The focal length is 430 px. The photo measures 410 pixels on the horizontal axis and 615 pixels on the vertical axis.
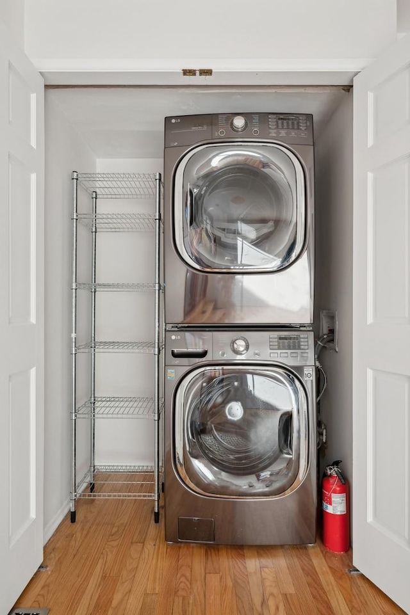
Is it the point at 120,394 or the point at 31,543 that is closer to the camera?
the point at 31,543

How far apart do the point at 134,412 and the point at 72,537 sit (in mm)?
822

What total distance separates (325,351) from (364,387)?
61cm

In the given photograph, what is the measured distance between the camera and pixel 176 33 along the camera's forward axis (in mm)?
1710

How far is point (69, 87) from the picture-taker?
188 cm

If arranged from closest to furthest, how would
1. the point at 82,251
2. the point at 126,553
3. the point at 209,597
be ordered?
1. the point at 209,597
2. the point at 126,553
3. the point at 82,251

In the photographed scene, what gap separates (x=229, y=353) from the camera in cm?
189

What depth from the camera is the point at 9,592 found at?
1463mm

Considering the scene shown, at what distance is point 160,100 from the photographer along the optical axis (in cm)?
203

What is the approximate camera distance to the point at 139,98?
2008 millimetres

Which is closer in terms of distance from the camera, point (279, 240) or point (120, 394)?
point (279, 240)

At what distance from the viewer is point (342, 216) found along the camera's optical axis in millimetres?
2041

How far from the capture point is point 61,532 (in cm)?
206

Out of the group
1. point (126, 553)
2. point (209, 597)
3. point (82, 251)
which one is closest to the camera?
point (209, 597)

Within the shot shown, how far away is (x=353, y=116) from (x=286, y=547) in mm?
1893

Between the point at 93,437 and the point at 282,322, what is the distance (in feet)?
4.82

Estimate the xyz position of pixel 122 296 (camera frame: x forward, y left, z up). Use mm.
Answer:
(2836, 542, 71)

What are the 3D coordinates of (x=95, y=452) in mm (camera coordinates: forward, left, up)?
(2848, 716, -949)

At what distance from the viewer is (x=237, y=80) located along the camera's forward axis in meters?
1.78

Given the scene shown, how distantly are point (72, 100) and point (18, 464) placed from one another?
5.30 feet

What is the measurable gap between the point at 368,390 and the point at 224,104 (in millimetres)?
1471

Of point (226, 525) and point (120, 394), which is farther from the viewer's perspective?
point (120, 394)

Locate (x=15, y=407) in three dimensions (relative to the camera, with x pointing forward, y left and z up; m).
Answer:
(1.53, 0.67, -0.35)
